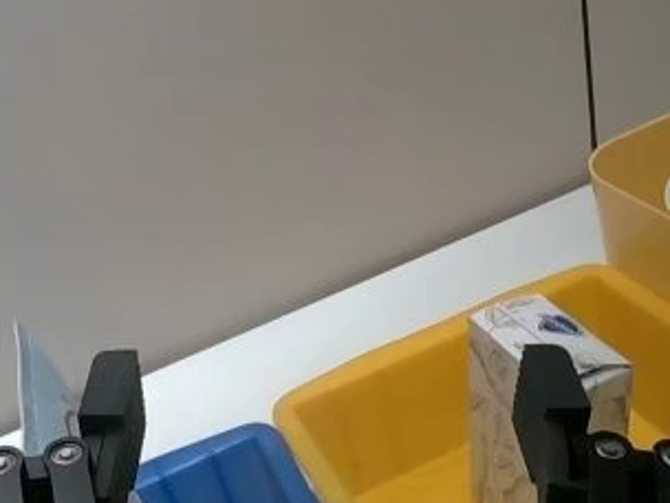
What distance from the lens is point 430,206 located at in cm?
56.6

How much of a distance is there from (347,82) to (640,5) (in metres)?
0.208

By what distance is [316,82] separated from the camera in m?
0.491

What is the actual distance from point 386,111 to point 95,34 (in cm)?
17.6

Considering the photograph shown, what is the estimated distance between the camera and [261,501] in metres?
0.384

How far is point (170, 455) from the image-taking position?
1.219 feet

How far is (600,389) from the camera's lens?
0.305 meters

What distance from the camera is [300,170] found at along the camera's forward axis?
512 millimetres

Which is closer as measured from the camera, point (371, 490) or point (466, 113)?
point (371, 490)

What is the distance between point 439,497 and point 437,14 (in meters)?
0.270

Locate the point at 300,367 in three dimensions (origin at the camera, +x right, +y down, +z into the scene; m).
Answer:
(-0.020, 0.067, 0.504)

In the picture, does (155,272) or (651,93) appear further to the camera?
(651,93)

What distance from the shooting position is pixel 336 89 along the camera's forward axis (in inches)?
19.63

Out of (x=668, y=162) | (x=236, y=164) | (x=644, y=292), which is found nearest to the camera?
(x=644, y=292)

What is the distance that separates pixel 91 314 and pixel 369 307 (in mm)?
169

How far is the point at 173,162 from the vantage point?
0.474 meters

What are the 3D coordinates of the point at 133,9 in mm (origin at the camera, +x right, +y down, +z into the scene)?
(-100, -119, 429)

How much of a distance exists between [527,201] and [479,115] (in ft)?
0.272

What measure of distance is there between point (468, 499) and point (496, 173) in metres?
0.245

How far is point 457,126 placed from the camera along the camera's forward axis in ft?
1.791

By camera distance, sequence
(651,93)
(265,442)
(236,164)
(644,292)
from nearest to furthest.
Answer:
(265,442) → (644,292) → (236,164) → (651,93)

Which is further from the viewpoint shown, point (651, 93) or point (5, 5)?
point (651, 93)

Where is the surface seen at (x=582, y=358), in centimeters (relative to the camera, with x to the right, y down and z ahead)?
(8.8, 3.8, 31.2)
